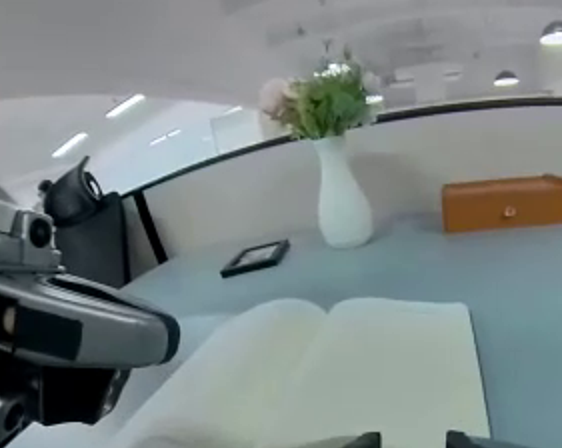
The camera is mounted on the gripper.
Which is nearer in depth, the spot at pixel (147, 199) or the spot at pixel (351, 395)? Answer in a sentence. Of the spot at pixel (147, 199) and the spot at pixel (351, 395), the lower depth value goes to the spot at pixel (351, 395).
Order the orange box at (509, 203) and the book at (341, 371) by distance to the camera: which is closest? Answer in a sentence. Comparing the orange box at (509, 203) and the book at (341, 371), the smaller distance from the camera belongs to the book.
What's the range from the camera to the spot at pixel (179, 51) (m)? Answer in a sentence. In this image, the depth of the spot at pixel (179, 51) is roughly 3.650 m.
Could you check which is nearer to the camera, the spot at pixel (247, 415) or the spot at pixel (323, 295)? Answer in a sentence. Of the spot at pixel (247, 415) and the spot at pixel (323, 295), nearest the camera position is the spot at pixel (247, 415).
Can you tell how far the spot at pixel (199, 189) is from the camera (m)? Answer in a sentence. Relative to the camera, the spot at pixel (199, 189) sits at a depth of 0.963 m.
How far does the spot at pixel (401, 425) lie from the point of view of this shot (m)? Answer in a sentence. The range from the camera to the spot at pixel (401, 425) is 0.149 m.
